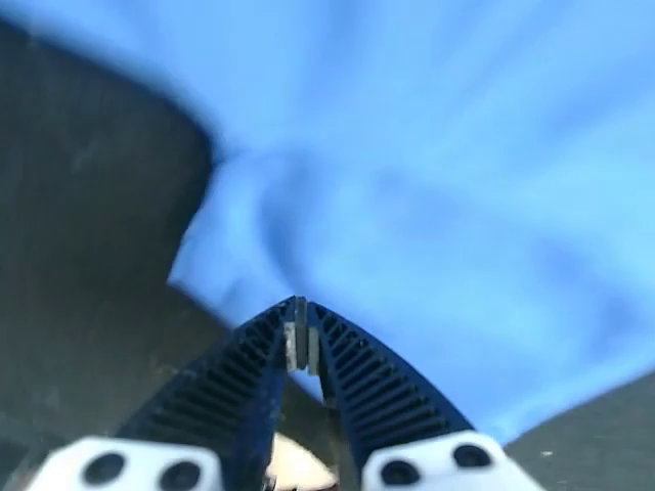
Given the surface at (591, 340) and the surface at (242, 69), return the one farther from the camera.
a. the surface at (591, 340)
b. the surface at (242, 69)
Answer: a
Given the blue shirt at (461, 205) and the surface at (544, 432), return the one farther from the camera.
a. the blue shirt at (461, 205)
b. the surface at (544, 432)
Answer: b
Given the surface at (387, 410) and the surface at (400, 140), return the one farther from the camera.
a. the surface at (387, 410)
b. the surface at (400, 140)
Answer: b
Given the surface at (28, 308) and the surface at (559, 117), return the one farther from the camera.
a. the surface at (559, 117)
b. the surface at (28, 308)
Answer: b
